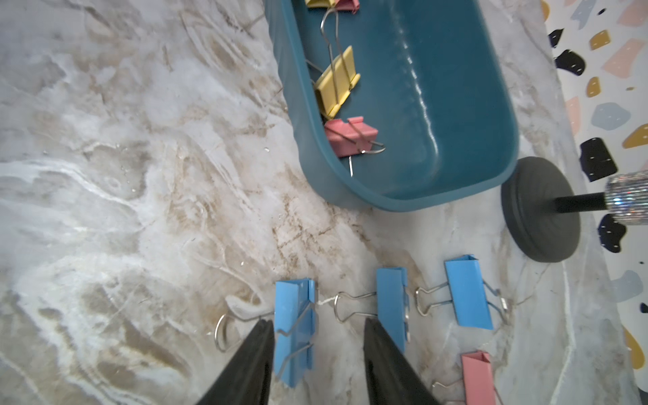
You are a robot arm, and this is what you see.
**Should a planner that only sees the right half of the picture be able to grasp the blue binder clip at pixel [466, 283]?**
yes

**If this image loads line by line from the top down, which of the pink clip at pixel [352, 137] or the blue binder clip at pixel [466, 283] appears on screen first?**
the pink clip

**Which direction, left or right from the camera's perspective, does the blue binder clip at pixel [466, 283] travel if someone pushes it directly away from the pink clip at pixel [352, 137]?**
right

